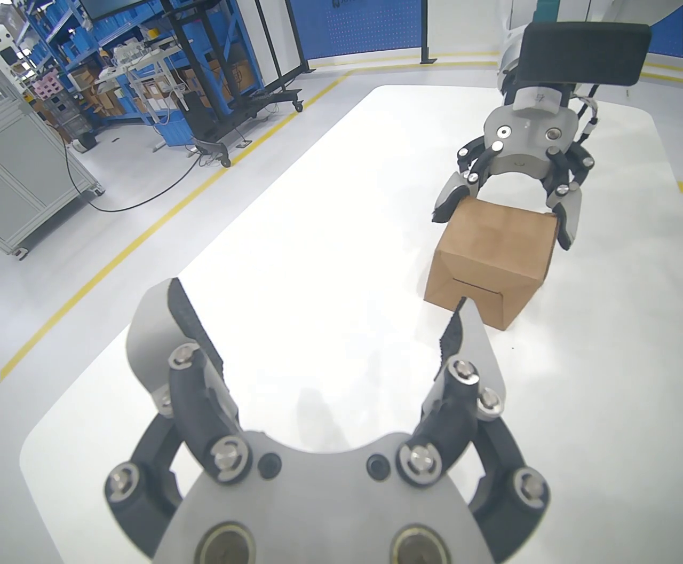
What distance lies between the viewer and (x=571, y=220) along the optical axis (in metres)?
0.201

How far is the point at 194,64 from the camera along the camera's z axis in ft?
6.109

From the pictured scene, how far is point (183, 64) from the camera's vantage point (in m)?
2.122

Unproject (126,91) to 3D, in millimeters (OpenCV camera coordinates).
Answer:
(-2592, -2538, 3069)

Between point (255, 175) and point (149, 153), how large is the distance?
1845 mm

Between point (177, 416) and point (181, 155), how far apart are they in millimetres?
3031

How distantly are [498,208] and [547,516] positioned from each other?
0.781ft

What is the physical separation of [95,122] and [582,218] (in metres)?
6.157

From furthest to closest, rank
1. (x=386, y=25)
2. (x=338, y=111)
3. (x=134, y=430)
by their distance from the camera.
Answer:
(x=386, y=25) → (x=338, y=111) → (x=134, y=430)

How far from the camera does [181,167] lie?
224.0 centimetres

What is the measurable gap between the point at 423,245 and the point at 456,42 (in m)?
3.247

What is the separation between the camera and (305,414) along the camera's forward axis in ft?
0.749

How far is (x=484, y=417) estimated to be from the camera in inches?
3.03

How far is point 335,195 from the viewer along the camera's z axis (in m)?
0.417

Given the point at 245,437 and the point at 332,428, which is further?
the point at 332,428

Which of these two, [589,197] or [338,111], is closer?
[589,197]

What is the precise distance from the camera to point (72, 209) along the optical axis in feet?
7.692

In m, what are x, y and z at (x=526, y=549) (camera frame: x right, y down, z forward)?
(0.133, 0.175, 0.148)

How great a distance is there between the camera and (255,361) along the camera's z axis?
26.8 cm

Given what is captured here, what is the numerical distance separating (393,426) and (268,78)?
12.311 ft

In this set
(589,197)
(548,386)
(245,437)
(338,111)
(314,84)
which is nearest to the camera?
(245,437)

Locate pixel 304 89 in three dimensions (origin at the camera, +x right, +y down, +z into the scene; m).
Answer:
(-0.243, -2.234, 2.816)

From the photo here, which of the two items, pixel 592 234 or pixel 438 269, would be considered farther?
pixel 592 234
